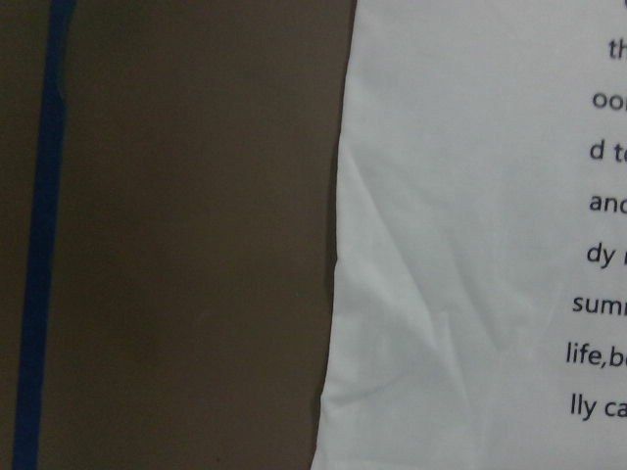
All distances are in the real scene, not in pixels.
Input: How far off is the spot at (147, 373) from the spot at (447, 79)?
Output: approximately 17.3 cm
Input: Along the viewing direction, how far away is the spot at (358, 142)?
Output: approximately 18.7 cm
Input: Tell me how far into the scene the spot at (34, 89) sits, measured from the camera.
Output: approximately 18.2 cm
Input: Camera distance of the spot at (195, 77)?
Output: approximately 18.5 cm
